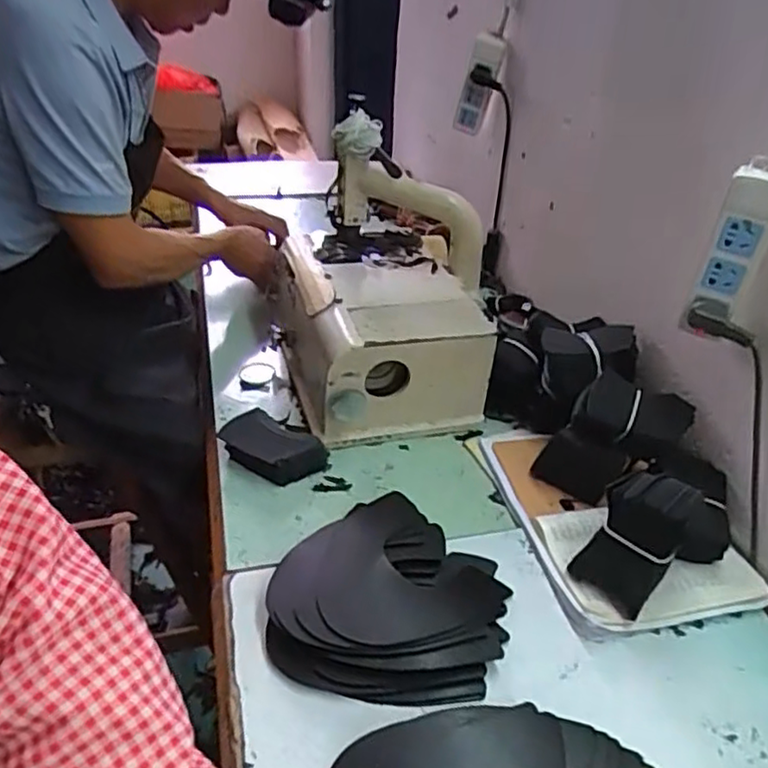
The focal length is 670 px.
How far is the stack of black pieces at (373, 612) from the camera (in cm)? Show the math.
Edge pixels: (265, 596), (512, 595)
Actual size ≈ 25.0 cm
Size in pixels = √((512 - 265)² + (596 - 595)²) = 247 px
Distance = focal length · actual size / size in pixels = 670 · 25.0 / 247 = 67.8 cm
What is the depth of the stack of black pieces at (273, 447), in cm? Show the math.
Edge pixels: (226, 422), (322, 470)
Actual size ≈ 13.3 cm
Size in pixels = √((322 - 226)² + (470 - 422)²) = 107 px
Distance = focal length · actual size / size in pixels = 670 · 13.3 / 107 = 83.3 cm
